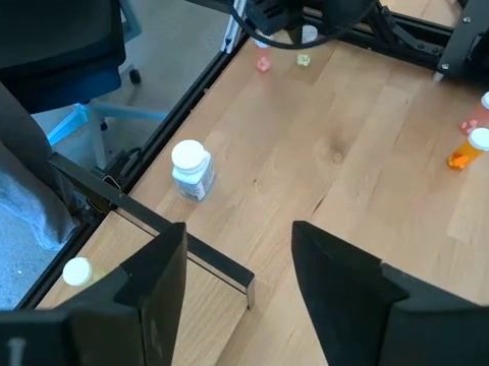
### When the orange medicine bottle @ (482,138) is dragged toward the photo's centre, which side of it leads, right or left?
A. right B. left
B

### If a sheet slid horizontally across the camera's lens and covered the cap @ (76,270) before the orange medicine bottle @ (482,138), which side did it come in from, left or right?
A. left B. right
A

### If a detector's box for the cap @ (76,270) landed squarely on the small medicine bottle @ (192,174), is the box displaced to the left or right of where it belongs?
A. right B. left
A

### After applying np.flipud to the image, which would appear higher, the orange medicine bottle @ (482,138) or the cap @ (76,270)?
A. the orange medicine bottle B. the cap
B

